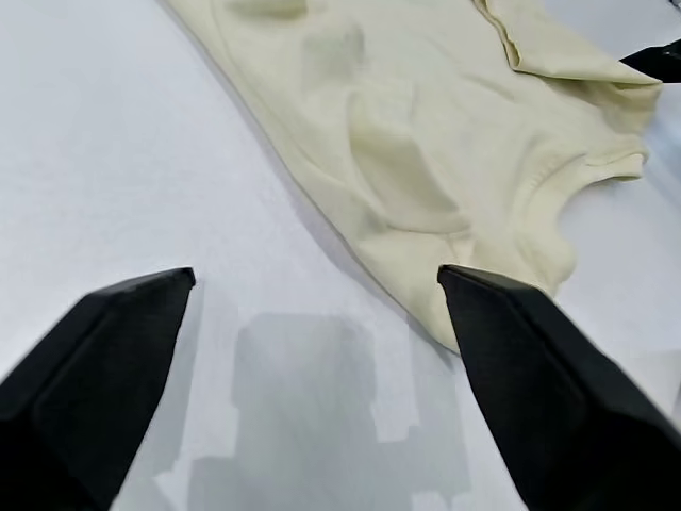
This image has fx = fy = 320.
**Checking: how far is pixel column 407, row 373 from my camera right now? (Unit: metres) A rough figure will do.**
0.13 m

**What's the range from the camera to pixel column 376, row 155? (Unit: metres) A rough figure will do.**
0.13 m

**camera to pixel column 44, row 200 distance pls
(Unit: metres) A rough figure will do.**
0.11 m

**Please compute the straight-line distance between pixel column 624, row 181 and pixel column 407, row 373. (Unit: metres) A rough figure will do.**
0.25 m

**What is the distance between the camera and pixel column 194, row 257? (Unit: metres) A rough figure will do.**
0.12 m

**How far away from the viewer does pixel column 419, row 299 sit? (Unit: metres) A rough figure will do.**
0.12 m

